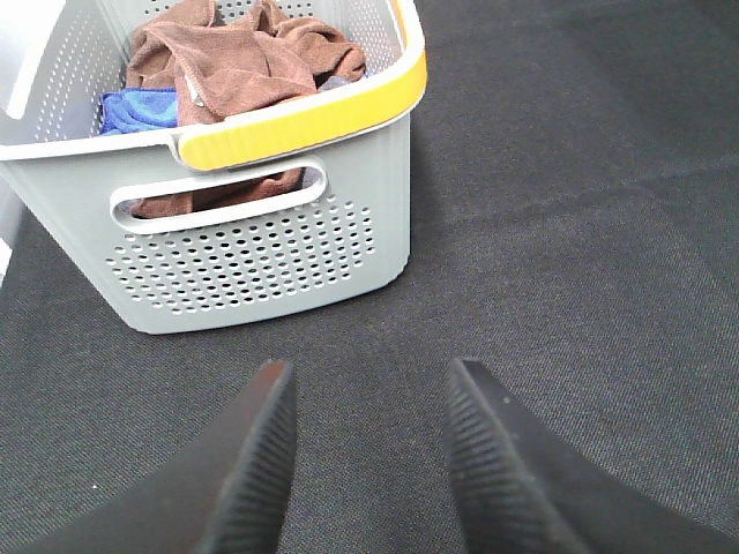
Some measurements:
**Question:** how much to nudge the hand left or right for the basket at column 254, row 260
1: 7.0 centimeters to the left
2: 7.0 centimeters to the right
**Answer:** 1

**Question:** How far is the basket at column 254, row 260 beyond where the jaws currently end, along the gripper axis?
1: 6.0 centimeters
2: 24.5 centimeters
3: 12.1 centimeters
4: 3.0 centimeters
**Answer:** 2

